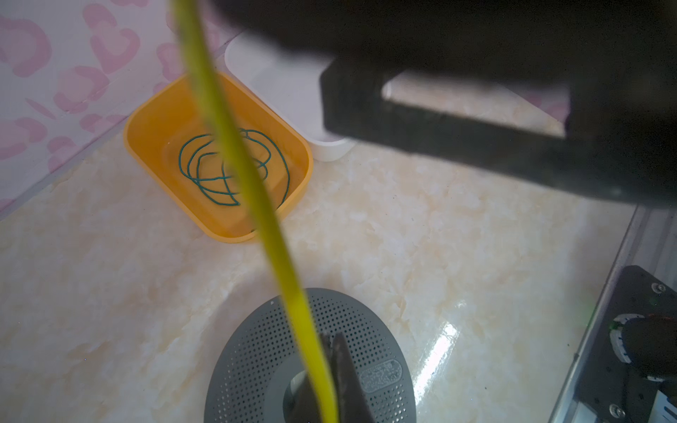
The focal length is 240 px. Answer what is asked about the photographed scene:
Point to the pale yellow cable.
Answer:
(256,190)

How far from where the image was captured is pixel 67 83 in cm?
33.7

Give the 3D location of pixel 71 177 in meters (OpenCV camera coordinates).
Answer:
(-0.396, -0.050, 0.363)

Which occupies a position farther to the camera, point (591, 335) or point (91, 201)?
point (91, 201)

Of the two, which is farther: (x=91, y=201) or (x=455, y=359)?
(x=91, y=201)

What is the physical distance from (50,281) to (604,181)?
0.517m

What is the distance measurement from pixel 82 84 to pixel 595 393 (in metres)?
0.789

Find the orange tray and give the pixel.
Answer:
[220, 234]

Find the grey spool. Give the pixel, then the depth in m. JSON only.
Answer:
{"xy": [256, 348], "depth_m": 0.238}

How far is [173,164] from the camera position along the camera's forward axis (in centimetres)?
36.8

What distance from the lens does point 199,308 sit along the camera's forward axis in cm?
31.1

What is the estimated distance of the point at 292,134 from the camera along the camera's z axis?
1.053 feet

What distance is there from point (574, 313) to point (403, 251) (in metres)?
0.240

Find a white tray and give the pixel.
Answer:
[292,91]

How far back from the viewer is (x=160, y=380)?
0.935 ft

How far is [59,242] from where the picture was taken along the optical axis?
33.2 centimetres

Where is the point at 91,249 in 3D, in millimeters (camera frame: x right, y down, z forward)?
(-332, 49, 331)

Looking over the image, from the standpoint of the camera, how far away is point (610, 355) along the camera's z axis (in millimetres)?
298

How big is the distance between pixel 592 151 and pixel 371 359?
239 millimetres

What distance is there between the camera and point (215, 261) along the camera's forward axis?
32.9cm
